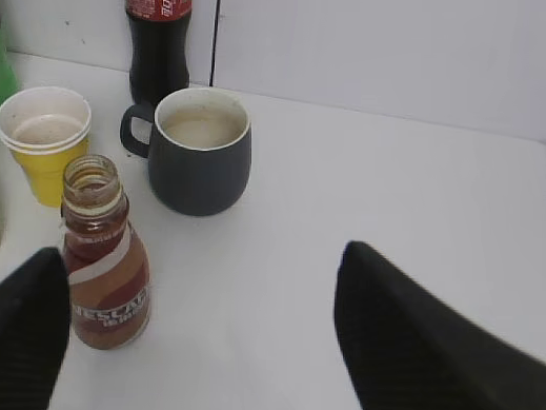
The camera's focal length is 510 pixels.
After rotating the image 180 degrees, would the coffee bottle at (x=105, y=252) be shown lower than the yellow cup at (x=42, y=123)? no
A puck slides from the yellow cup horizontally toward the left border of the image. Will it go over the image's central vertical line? no
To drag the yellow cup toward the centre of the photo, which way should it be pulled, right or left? right
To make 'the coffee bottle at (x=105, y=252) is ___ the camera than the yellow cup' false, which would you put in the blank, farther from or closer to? farther from
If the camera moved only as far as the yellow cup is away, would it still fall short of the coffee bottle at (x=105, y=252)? no
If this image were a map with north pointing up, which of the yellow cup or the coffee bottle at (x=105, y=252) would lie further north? the yellow cup
